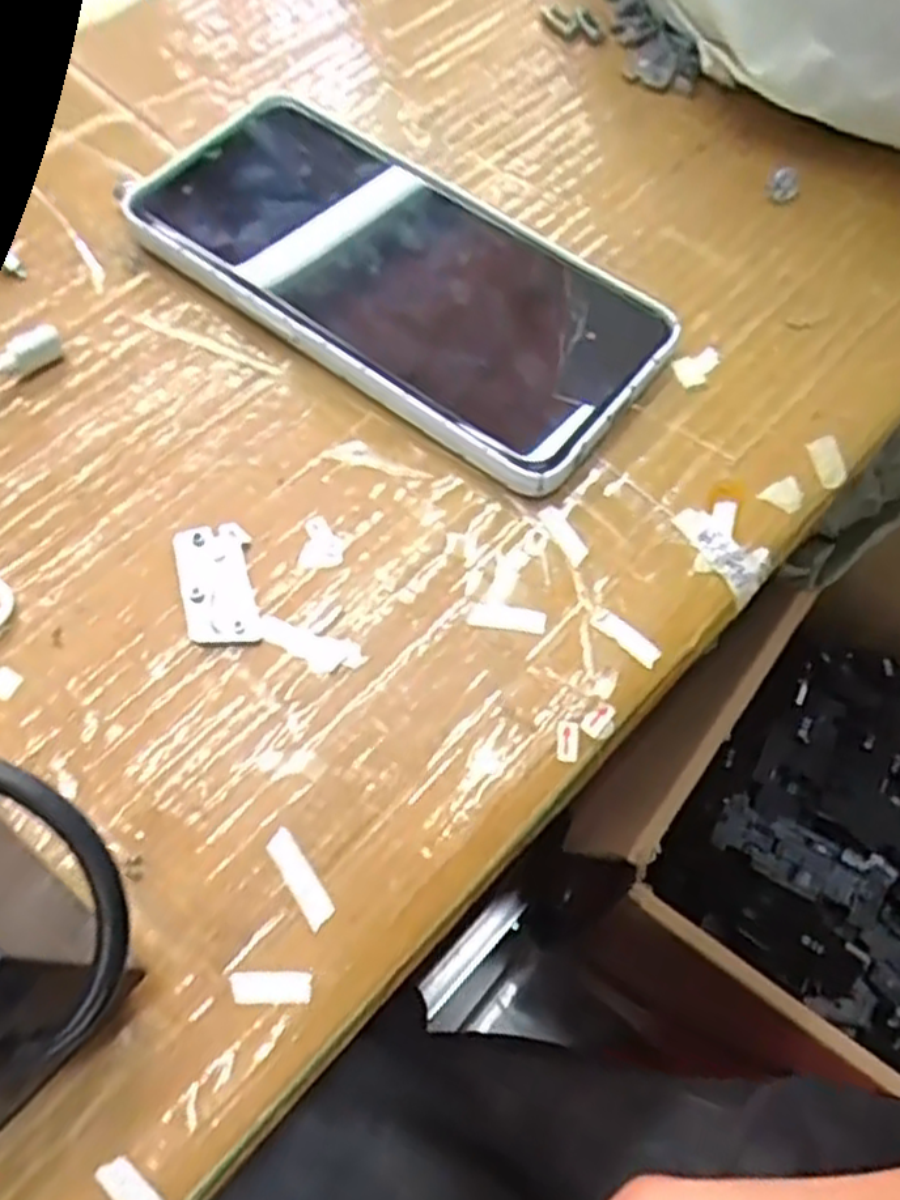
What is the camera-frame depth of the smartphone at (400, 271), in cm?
28.7
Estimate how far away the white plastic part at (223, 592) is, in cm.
24.1
